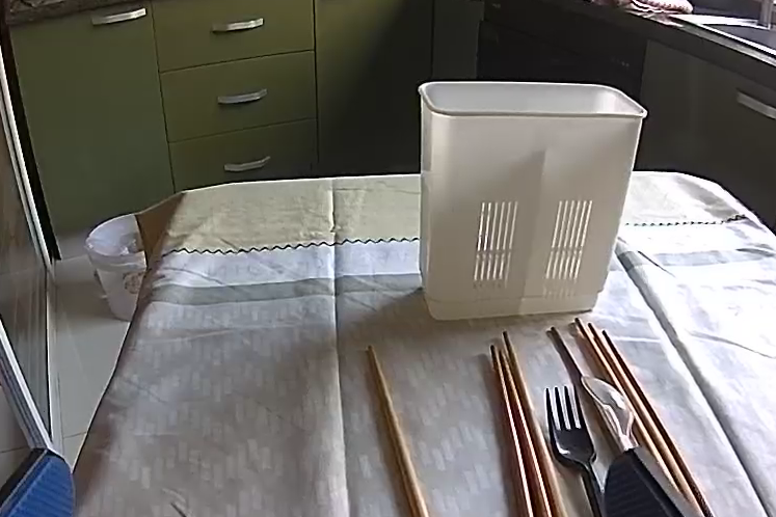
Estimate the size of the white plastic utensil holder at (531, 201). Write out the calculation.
True span ~ 16.8 cm
Edge pixels: (532, 82), (532, 317)
Apparent span = 317 - 82 = 235 px
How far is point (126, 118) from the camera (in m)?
1.734
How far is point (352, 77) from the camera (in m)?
1.930
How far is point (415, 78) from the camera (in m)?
2.009
